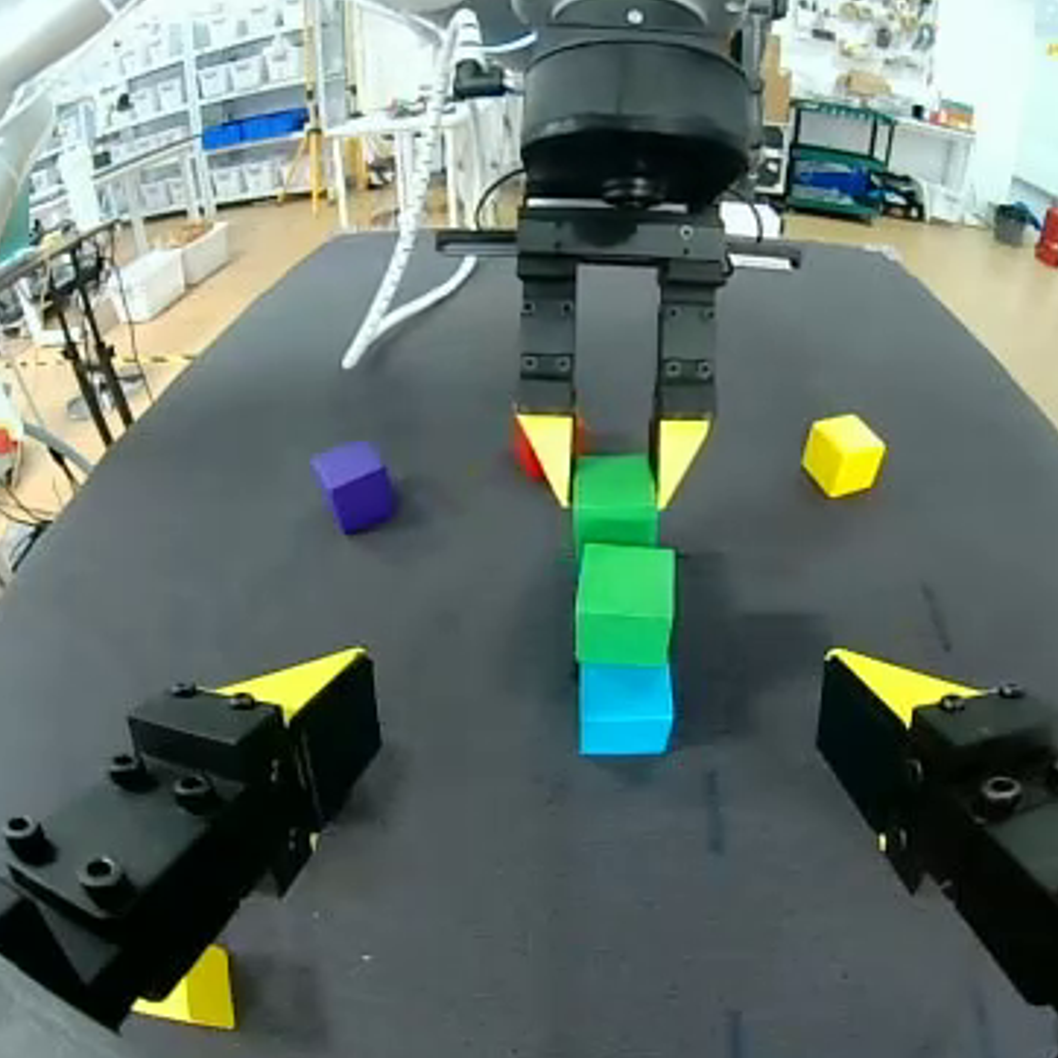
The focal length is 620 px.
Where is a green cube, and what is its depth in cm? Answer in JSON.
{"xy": [623, 594], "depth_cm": 18.8}
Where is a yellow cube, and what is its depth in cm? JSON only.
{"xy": [846, 451], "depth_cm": 30.5}
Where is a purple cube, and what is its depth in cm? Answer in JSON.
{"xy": [352, 472], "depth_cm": 27.3}
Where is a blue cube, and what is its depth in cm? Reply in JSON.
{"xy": [623, 697], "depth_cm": 19.0}
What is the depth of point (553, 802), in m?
0.183
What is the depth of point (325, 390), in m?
0.385
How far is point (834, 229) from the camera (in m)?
3.433
